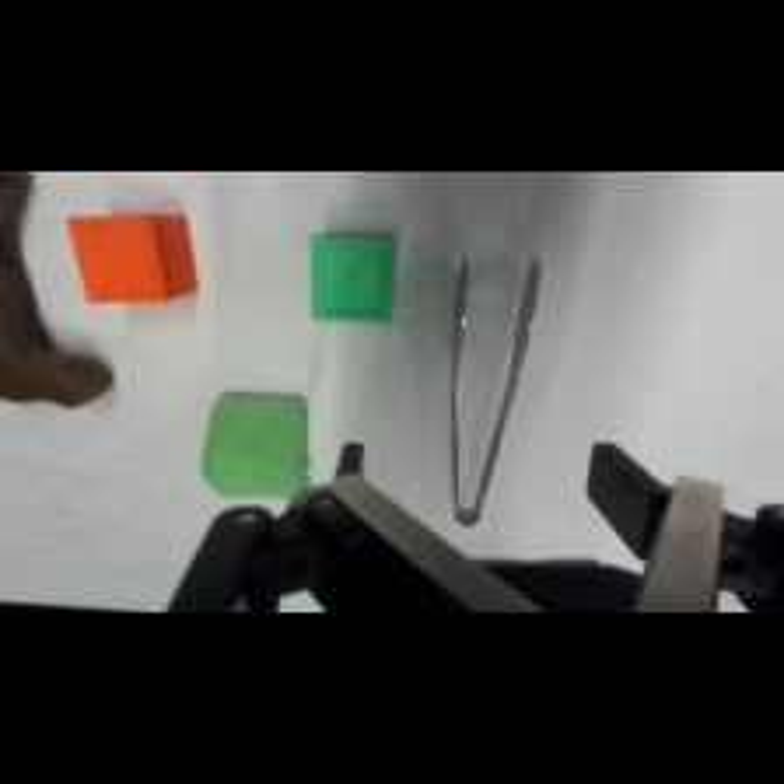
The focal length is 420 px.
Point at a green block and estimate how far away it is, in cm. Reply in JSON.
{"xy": [355, 278], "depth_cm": 28.2}
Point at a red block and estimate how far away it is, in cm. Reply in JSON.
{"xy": [131, 257], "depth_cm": 28.0}
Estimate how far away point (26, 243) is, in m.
0.326
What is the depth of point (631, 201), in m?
0.307
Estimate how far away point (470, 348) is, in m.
0.345
